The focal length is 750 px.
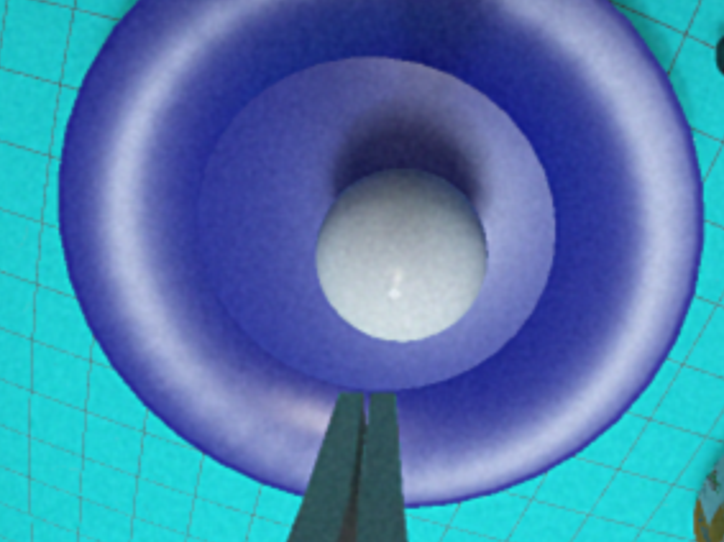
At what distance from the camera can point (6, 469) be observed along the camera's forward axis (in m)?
0.255

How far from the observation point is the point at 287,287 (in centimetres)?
20.3

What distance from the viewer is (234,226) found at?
197mm

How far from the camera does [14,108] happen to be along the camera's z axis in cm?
19.4

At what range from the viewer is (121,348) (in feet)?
0.676

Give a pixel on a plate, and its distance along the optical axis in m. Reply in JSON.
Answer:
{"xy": [344, 95], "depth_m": 0.179}

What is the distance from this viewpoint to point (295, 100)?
181 mm

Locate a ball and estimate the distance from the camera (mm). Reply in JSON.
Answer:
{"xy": [402, 254], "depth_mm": 154}

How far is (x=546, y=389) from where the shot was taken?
7.87 inches
